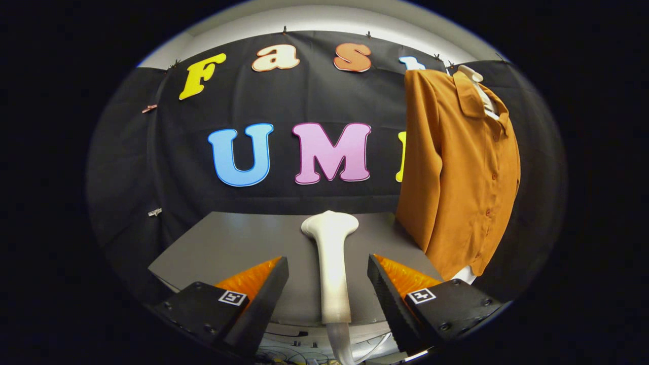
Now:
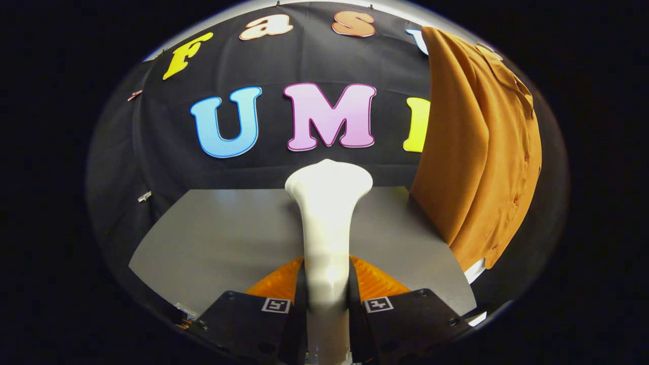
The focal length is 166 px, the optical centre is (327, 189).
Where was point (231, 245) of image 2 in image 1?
[261, 254]
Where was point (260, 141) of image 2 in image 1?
[271, 174]
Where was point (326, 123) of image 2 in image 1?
[328, 160]
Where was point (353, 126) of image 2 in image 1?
[351, 162]
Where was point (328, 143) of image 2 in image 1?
[330, 177]
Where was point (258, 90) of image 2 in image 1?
[270, 127]
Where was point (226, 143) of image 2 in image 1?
[240, 173]
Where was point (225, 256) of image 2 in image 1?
[257, 261]
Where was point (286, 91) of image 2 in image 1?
[294, 130]
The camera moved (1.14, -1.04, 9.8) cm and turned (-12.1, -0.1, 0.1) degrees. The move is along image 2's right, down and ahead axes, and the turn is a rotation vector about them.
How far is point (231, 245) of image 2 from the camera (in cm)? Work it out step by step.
In image 1: (261, 254)
Lens distortion: too large to triangulate
Depth by eye ≈ 18.6 cm
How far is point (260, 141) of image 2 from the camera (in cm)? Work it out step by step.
In image 1: (271, 174)
Lens distortion: too large to triangulate
Depth by eye ≈ 61.6 cm
